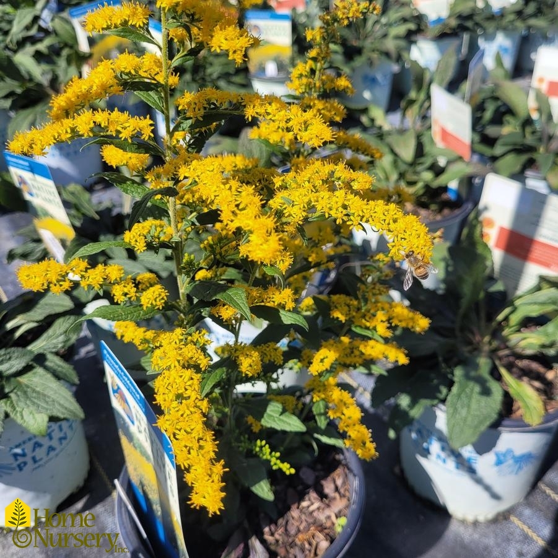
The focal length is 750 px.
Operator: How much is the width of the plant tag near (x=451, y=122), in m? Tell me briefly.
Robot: I'd estimate 0.06 m.
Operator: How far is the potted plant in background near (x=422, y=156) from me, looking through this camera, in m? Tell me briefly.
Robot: I'd estimate 1.23 m.
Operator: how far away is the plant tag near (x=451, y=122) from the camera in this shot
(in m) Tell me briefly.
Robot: Looks like 1.10 m.
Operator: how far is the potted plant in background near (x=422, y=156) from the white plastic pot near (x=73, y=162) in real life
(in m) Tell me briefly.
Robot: 0.61 m
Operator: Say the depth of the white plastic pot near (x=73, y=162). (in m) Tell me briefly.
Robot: That's 1.32 m.
